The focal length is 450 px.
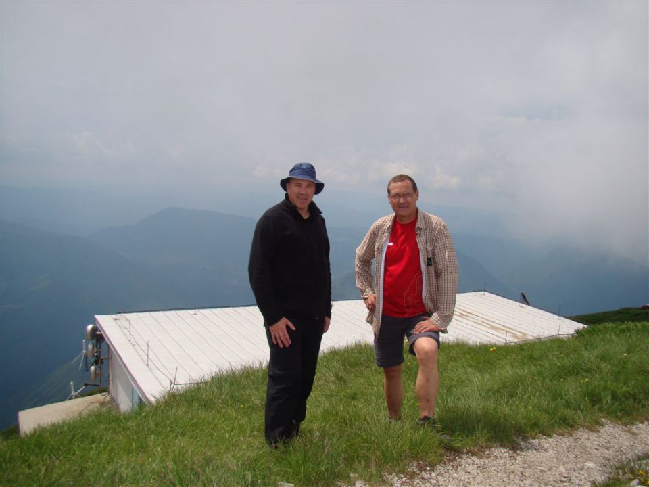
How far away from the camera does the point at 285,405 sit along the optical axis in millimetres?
3424

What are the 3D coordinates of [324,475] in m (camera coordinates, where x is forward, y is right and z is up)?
(3.02, 0.00, -1.55)

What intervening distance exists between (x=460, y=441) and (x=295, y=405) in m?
1.35

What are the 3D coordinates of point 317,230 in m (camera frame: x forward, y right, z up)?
(3.55, -0.06, 0.10)

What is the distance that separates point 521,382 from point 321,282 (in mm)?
3298

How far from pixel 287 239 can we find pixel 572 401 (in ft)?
11.7

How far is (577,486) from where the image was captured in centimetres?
325

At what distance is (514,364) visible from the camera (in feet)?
21.9

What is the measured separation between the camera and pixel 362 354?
787 centimetres

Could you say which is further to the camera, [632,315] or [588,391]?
[632,315]

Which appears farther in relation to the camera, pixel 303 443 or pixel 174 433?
pixel 174 433

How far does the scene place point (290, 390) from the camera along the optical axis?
3391 mm

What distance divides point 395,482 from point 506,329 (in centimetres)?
1068

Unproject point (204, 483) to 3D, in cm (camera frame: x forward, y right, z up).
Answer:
(273, -72, -145)

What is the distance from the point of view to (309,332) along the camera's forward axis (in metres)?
3.48

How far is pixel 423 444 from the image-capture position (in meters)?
3.40

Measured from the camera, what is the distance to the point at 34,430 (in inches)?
175

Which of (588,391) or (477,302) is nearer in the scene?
(588,391)

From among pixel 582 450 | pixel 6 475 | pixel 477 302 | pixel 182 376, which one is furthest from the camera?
pixel 477 302

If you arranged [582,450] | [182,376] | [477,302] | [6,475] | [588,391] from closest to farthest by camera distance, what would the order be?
[6,475] < [582,450] < [588,391] < [182,376] < [477,302]

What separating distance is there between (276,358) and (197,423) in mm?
1594

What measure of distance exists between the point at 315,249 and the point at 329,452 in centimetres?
146

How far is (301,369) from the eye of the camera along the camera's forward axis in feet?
11.5
